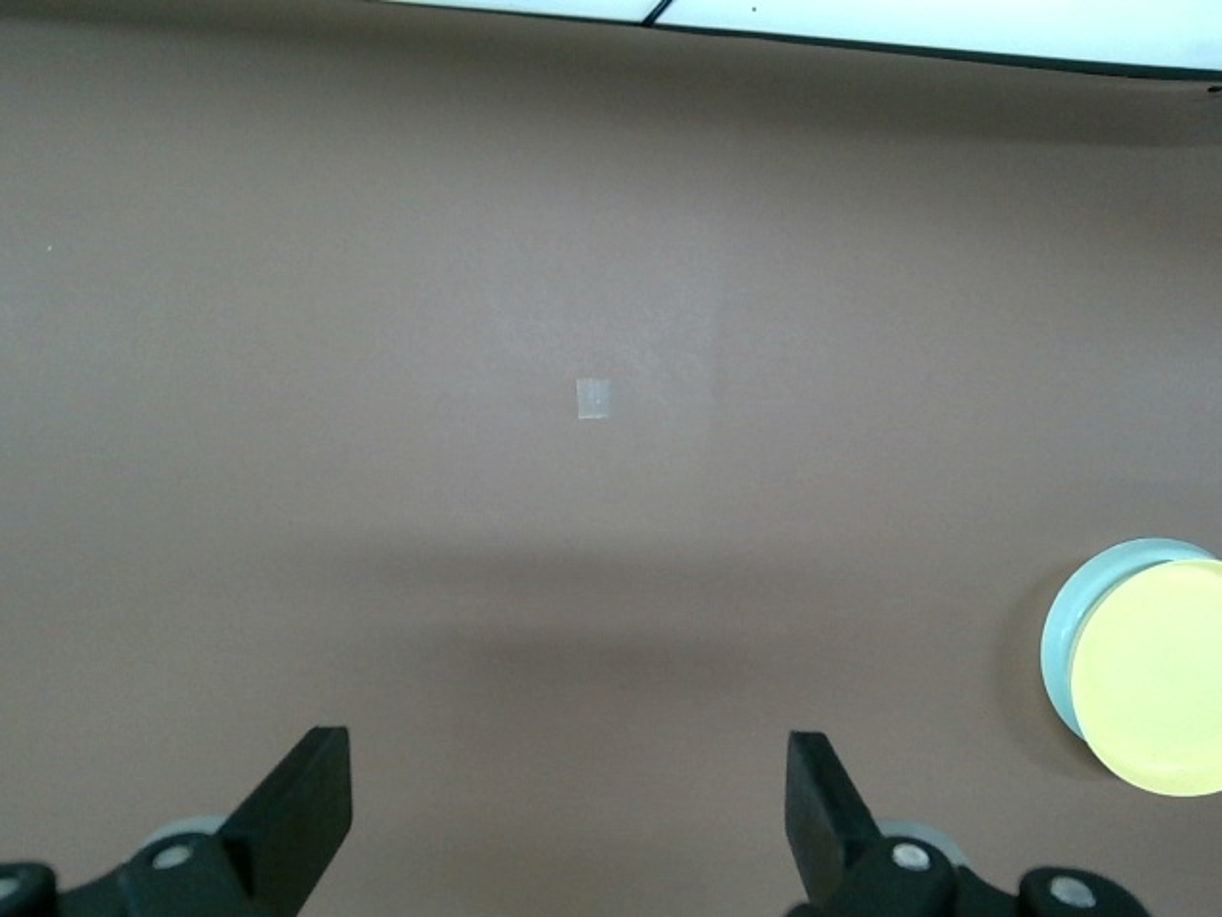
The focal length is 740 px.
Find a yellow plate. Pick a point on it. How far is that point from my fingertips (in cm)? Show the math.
Where the fingertips would meet: at (570, 746), depth: about 16.4 cm
Yellow plate: at (1158, 681), depth: about 56.9 cm
Ahead = object depth - fingertip depth = 56.9 - 16.4 = 40.5 cm
Right of the fingertips: about 43.1 cm
Down from the fingertips: about 10.4 cm
Distance = sqrt(ahead^2 + right^2 + down^2) = sqrt(40.5^2 + 43.1^2 + 10.4^2) = 60.1 cm
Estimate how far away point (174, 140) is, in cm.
54.8
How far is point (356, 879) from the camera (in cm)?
59.1
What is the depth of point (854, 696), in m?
0.592
